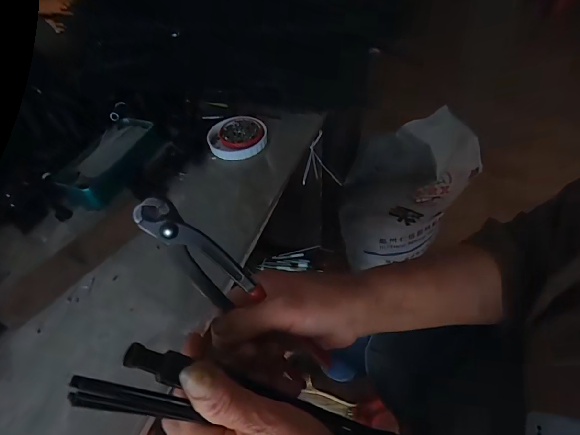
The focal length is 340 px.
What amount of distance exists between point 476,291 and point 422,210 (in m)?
0.656

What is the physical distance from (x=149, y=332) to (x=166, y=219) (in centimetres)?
16.4

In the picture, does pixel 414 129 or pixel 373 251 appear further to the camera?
pixel 373 251

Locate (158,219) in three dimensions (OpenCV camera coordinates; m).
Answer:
(-0.090, 0.001, 0.234)

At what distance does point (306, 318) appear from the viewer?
0.240 metres

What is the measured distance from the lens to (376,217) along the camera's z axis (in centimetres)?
100.9

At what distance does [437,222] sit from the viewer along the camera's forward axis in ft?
3.508

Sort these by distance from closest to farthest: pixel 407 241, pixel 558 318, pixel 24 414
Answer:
pixel 558 318 → pixel 24 414 → pixel 407 241

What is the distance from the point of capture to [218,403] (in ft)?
0.622

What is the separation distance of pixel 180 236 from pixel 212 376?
3.74 inches

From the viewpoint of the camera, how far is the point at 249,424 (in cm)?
18.8

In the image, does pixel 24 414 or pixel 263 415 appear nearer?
pixel 263 415

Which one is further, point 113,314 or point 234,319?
point 113,314

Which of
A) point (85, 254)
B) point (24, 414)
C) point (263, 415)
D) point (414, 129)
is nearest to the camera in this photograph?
point (263, 415)

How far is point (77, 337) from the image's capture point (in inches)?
13.35

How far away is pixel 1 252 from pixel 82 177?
128mm

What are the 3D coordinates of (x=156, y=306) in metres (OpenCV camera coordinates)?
(-0.139, 0.093, 0.354)

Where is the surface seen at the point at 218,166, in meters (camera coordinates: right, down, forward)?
(-0.104, -0.075, 0.501)

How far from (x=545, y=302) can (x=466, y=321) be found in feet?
0.282

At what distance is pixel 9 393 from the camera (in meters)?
0.307

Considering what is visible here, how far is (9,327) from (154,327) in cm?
14.9

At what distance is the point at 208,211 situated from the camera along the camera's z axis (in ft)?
1.428

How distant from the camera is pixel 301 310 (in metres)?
0.240
